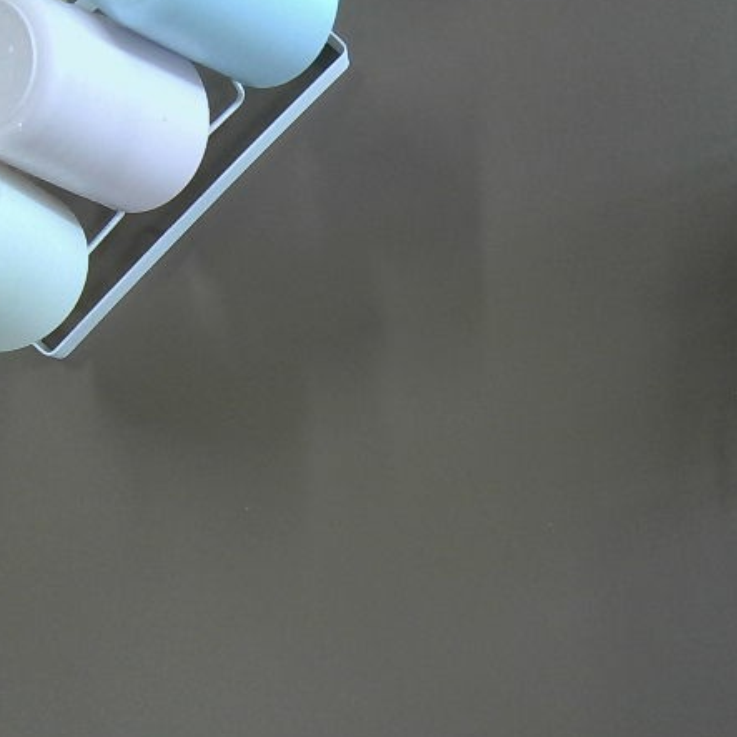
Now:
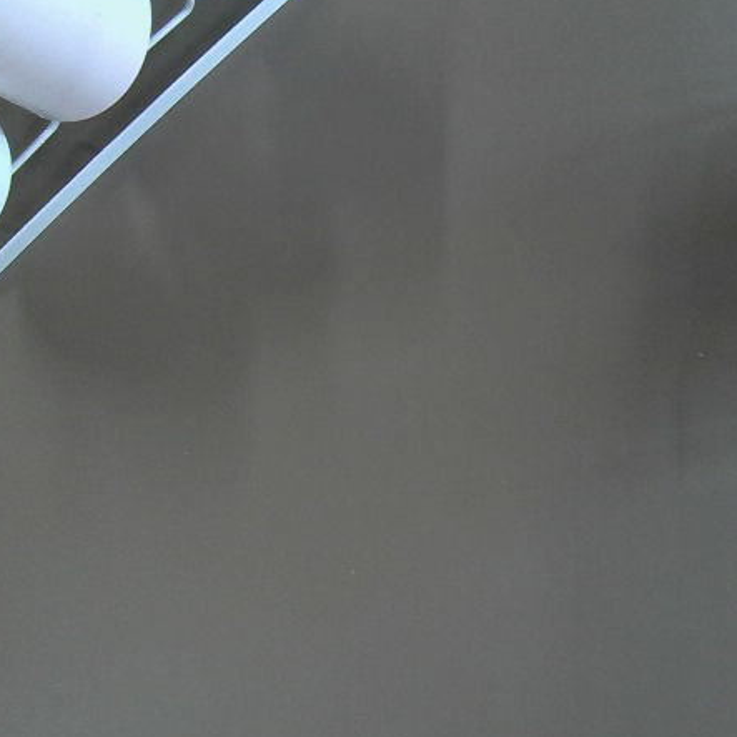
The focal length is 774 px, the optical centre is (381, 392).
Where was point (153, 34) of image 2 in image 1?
[211, 126]
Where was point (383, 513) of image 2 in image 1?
[436, 558]
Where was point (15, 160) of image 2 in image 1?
[90, 246]
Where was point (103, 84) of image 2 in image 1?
[166, 178]
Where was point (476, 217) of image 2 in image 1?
[512, 273]
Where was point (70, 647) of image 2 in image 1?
[146, 696]
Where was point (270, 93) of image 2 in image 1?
[314, 172]
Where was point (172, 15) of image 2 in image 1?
[224, 108]
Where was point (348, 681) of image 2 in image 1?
[409, 723]
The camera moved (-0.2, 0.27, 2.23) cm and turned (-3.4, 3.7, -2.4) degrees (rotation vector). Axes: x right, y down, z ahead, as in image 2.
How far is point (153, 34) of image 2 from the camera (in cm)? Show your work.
Match in image 1: (211, 126)
Lens distortion: small
Without the rotation = (211, 126) rotated by (3.4, -3.7, 2.4) degrees = (166, 60)
Disparity in y = 60 − 34 = 26 px
Pixels from centre = 60 − 392 = -332 px
Depth = (focal length × move down − pixels from centre × move ahead) ÷ disparity = (774 × 0.27 − (-332) × 2.23) ÷ 26 = (208.98 − (-740.36)) ÷ 26 = 949.34 ÷ 26 = 36.5 cm
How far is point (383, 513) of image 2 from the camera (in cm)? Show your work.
Match in image 1: (436, 558)
Lens distortion: small
Without the rotation = (436, 558) rotated by (3.4, -3.7, 2.4) degrees = (380, 511)
Disparity in x = 380 − 383 = -3 px, too small to triangulate
Depth by eye ≈ 37.6 cm
